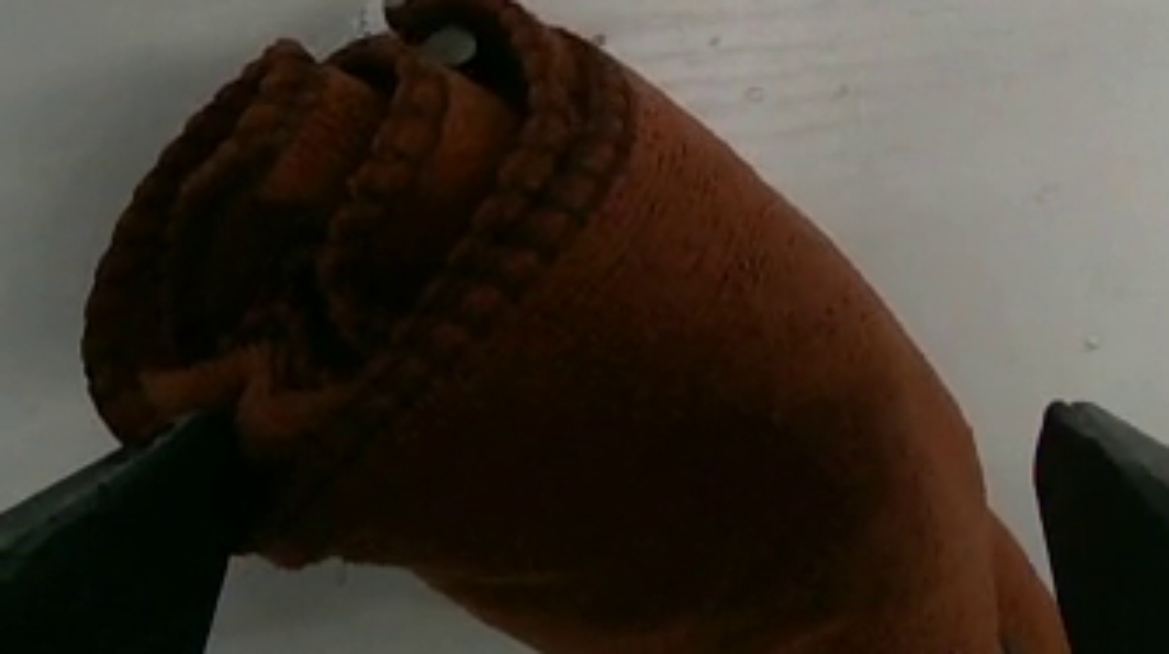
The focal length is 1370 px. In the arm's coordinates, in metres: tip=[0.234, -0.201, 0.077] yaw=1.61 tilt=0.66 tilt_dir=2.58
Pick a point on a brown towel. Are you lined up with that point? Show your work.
Brown towel: at (533, 358)
Spot straight below the gripper: (640, 421)
Offset right in the image ≈ -0.014 m
Offset up in the image ≈ 0.013 m
Image right, in the arm's axes = (cos(yaw), sin(yaw)) = (cos(1.61), sin(1.61)) = (-0.039, 0.999)
Image up, in the arm's axes = (-sin(yaw), cos(yaw)) = (-0.999, -0.039)
Move = offset right · image right + offset up · image up = -0.014 · (-0.039, 0.999) + 0.013 · (-0.999, -0.039) = (-0.012, -0.014) m
New position = tip + move = (0.234, -0.201) + (-0.012, -0.014) = (0.222, -0.215) m
Length of the move = √((-0.012)² + (-0.014)²) = 0.018 m
Lined up (within 0.02 m)? 0.018 < 0.02, so yes
